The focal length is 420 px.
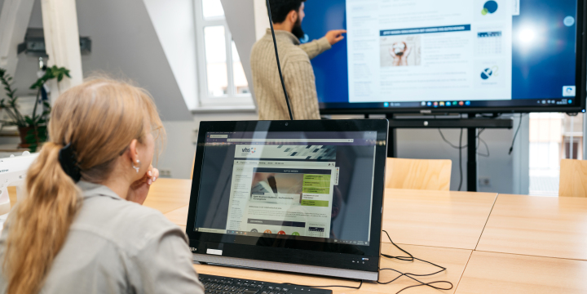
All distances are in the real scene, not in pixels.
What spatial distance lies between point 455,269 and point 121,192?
673mm

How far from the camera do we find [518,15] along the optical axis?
230 cm

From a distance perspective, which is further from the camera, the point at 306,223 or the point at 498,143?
the point at 498,143

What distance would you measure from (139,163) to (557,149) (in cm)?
400

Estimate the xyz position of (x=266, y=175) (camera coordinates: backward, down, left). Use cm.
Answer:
(-93, 6, 6)

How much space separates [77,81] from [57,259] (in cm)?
357

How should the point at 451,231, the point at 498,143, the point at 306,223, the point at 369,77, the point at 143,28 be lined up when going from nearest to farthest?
1. the point at 306,223
2. the point at 451,231
3. the point at 369,77
4. the point at 498,143
5. the point at 143,28

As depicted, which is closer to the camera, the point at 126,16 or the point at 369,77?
the point at 369,77

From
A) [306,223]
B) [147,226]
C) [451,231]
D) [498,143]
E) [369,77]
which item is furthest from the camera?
[498,143]

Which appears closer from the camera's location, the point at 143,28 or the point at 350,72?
the point at 350,72

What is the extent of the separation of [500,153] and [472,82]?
0.95 meters

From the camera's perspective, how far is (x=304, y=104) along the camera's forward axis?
1.93 metres

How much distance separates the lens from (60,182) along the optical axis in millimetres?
546

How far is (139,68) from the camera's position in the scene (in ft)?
13.3

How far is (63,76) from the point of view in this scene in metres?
3.55

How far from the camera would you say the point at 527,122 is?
9.94 feet

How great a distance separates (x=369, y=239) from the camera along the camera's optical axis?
83cm

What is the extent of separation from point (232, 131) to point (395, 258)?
47cm

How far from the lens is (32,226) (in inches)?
21.0

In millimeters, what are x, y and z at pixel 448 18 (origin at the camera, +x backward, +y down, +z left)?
(-2402, -726, -879)

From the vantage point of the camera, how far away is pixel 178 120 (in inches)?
168

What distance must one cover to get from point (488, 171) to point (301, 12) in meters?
1.83

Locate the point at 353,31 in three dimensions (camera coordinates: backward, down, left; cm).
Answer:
(-263, -71, -37)
